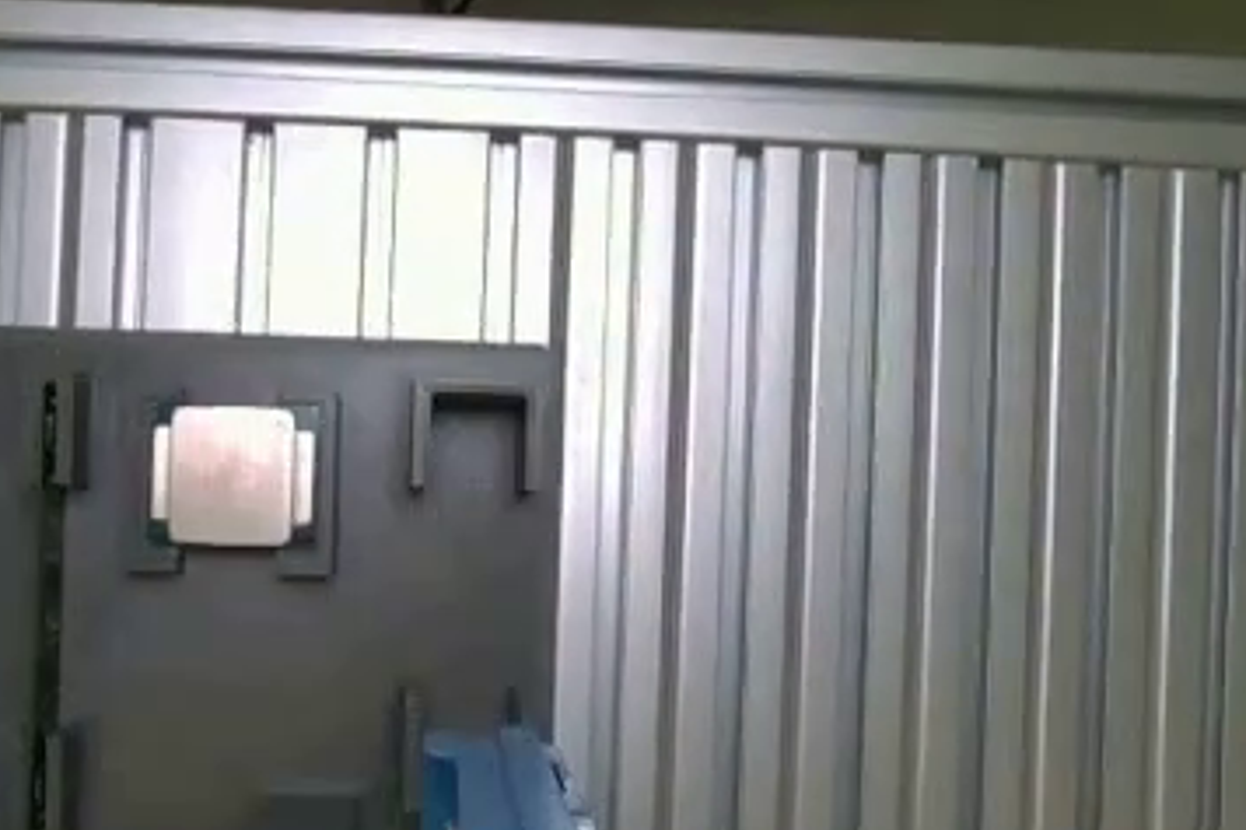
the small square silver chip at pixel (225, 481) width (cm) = 4.6
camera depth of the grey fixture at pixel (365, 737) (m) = 0.428
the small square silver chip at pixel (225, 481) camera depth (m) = 0.416
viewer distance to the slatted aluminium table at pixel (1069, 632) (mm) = 444
